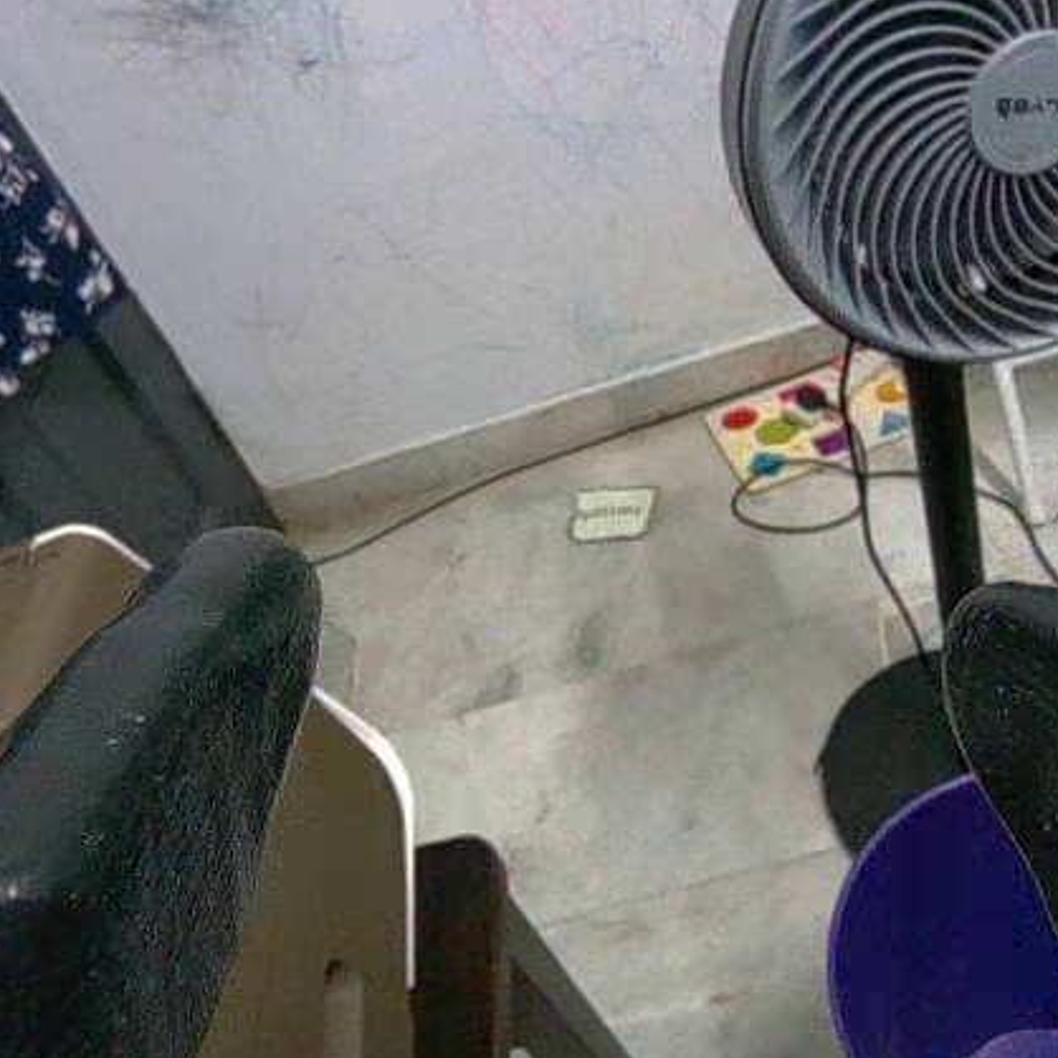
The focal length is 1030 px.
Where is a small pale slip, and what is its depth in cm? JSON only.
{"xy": [611, 515], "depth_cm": 136.4}
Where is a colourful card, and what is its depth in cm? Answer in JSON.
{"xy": [801, 421], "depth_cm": 138.8}
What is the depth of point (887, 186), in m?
0.491
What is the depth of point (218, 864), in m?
0.077
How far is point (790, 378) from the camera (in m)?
1.459
